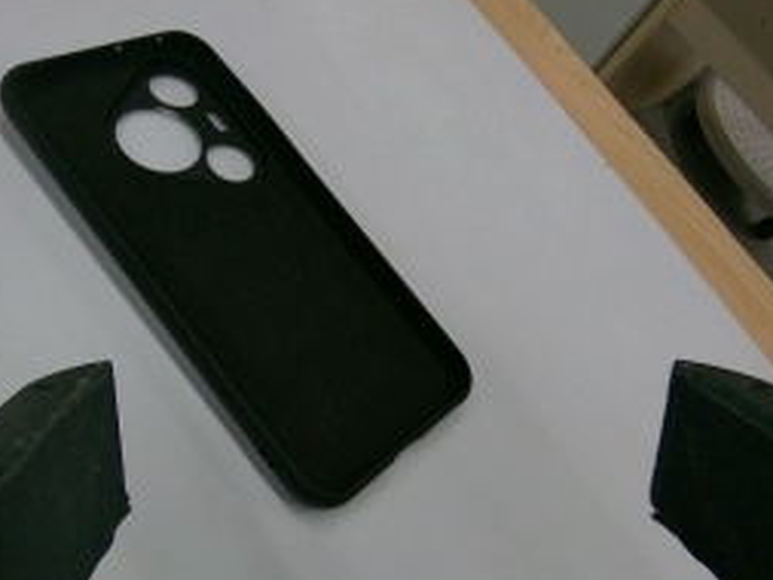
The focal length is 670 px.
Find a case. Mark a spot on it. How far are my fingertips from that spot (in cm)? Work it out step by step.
Where the fingertips would meet: pixel (384, 392), depth ≈ 11.2 cm
Case: pixel (252, 248), depth ≈ 21.8 cm
Forward = object depth - fingertip depth = 21.8 - 11.2 = 10.6 cm
Right of the fingertips ≈ -3.5 cm
Down from the fingertips ≈ -4.1 cm
Straight-line distance = √(forward² + right² + down²) = √(10.6² + (-3.5)² + (-4.1)²) = 11.9 cm
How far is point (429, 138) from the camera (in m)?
0.29
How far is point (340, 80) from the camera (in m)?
0.28
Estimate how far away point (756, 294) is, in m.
0.36
